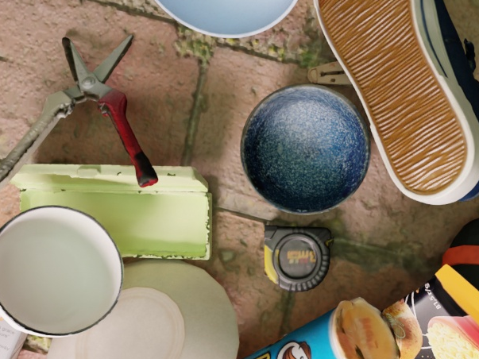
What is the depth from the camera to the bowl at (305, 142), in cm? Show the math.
Edges: (240, 149), (370, 149)
Physical size parallel to the image plane: about 11.8 cm
Apparent size = 370 - 240 = 130 px
Focal length: about 730 px
Depth = focal length * physical size / apparent size = 730 * 11.8 / 130 = 66.3 cm
